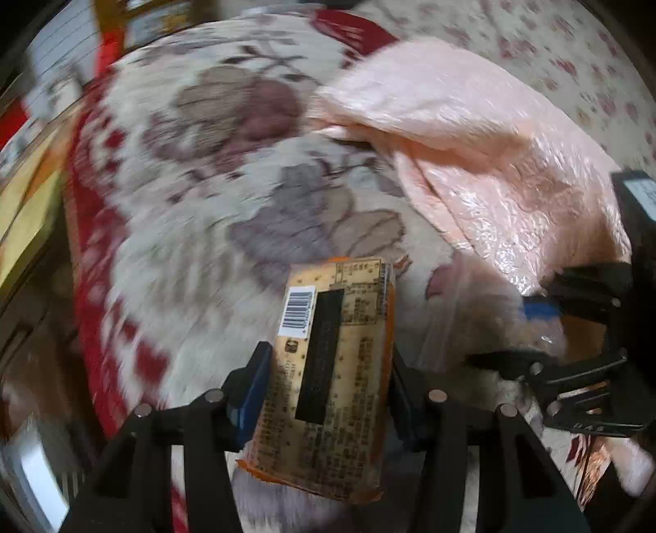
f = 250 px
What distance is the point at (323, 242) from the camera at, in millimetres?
177
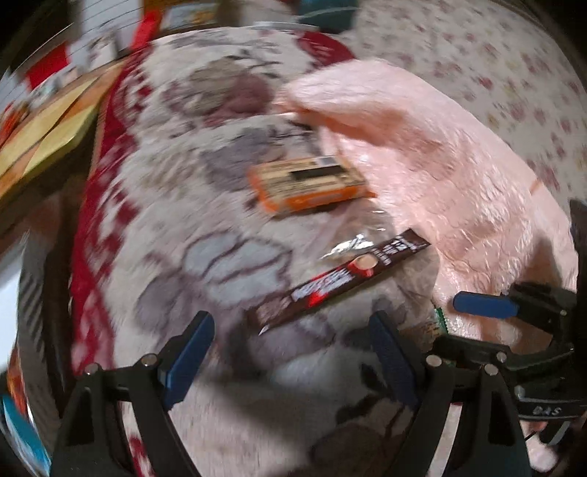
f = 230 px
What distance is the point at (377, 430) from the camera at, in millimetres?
122
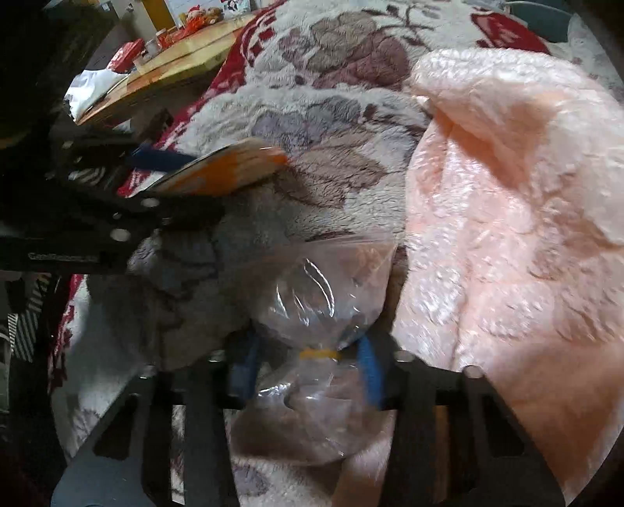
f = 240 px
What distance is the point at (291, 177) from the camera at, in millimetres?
162
